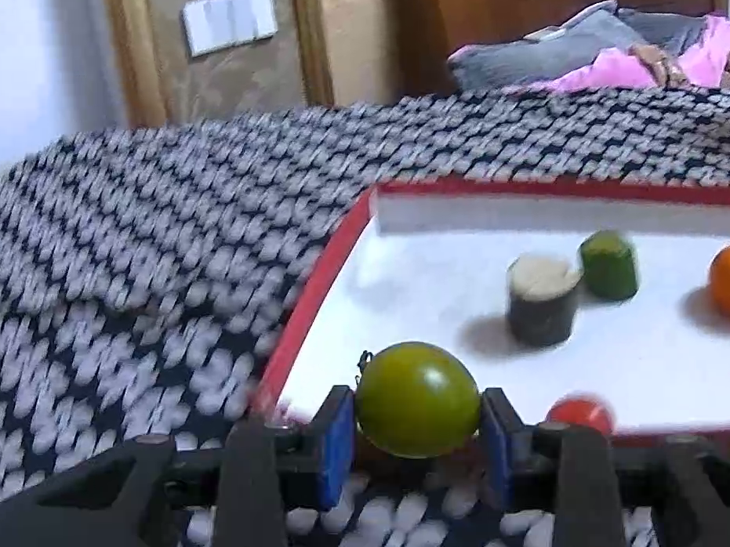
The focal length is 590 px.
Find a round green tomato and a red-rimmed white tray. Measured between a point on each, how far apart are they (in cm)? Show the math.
Round green tomato: pixel (419, 403), depth ≈ 13.6 cm
Red-rimmed white tray: pixel (414, 265), depth ≈ 34.4 cm
Offset across the image ≈ 3.0 cm
Depth offset = 34.4 - 13.6 = 20.8 cm
Total distance = √(offset across the image² + depth offset²) = √(3.0² + 20.8²) = 21.0 cm
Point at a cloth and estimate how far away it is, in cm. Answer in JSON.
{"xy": [0, 360], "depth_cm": 29.3}
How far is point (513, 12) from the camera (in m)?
1.303
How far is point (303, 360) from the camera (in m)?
0.256
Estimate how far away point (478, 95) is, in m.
0.629
